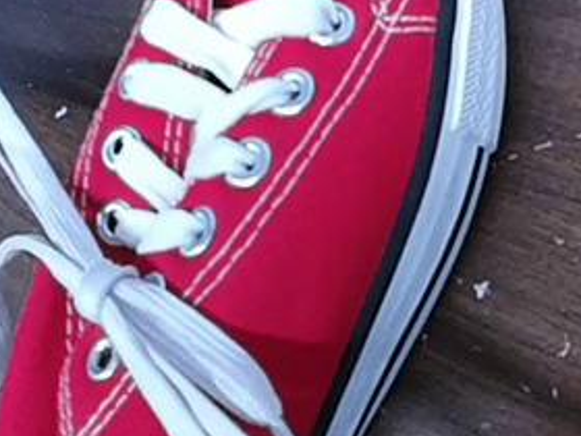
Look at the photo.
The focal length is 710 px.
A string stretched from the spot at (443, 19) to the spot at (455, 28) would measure 3 mm.
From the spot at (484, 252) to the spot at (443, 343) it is 22 mm.
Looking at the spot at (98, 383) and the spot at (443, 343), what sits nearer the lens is the spot at (98, 383).
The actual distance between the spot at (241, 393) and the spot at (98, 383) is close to 31 mm.
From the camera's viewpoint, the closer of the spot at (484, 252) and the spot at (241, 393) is the spot at (241, 393).
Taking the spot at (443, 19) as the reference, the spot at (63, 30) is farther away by 104 mm.
